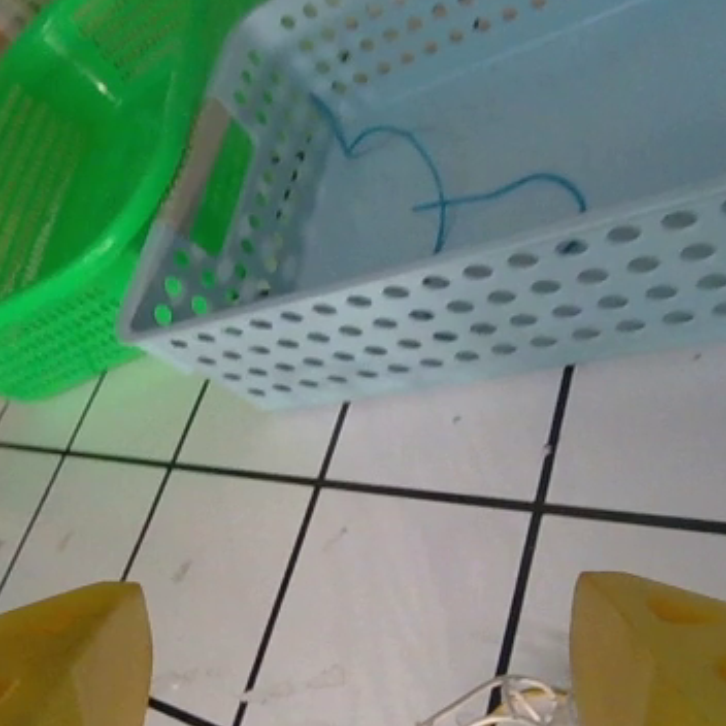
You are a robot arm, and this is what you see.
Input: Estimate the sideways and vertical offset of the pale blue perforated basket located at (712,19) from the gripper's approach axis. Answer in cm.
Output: right: 15.4, then up: 3.5
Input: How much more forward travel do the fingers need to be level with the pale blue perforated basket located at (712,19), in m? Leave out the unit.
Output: 0.292
